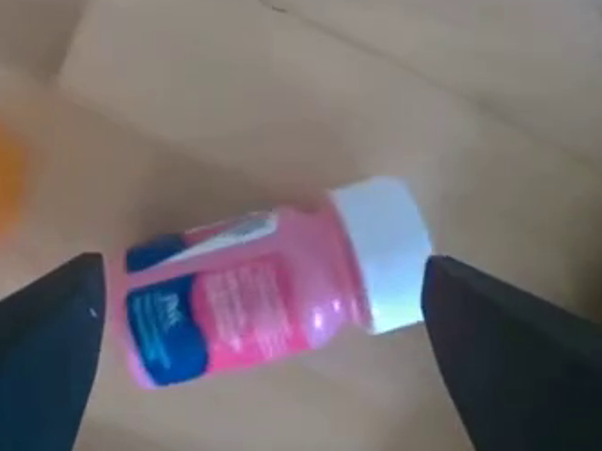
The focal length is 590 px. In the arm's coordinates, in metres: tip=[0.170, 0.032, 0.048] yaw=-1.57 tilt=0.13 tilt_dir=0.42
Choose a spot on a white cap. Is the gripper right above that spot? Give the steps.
White cap: pixel (383, 252)
Going straight down, the gripper lands at: (266, 237)
Offset right in the image ≈ 0.025 m
Offset up in the image ≈ -0.002 m
Image right, in the arm's axes = (cos(yaw), sin(yaw)) = (cos(-1.57), sin(-1.57)) = (0.001, -1.000)
Image up, in the arm's axes = (-sin(yaw), cos(yaw)) = (1.000, 0.001)
Move = offset right × image right + offset up × image up = 0.025 × (0.001, -1.000) + (-0.002) × (1.000, 0.001) = (-0.002, -0.025) m
Target = tip + move = (0.170, 0.032) + (-0.002, -0.025) = (0.168, 0.007) m
Distance to move = √((-0.002)² + (-0.025)²) = 0.025 m
Lined up (within 0.02 m)? 0.025 ≥ 0.02, so no
